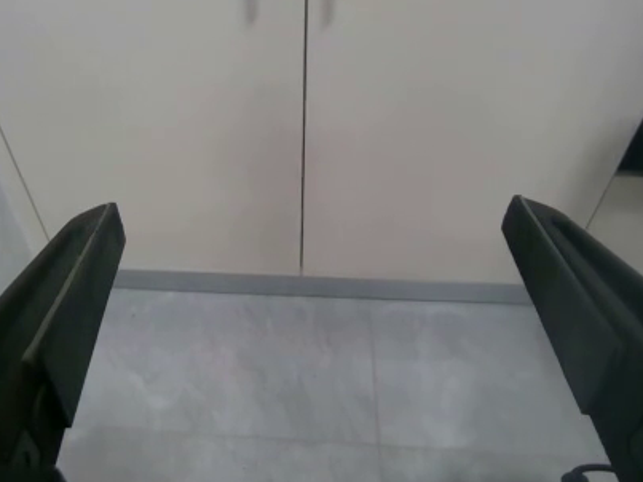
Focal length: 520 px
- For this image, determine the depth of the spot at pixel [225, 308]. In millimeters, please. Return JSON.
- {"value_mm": 986}
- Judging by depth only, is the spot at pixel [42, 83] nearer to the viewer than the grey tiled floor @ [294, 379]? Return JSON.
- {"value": true}
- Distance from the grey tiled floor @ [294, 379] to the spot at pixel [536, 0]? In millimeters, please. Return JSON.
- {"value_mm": 655}
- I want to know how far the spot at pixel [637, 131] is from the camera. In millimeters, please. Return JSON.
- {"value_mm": 718}
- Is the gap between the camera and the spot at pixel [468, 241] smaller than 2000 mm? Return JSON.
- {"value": true}
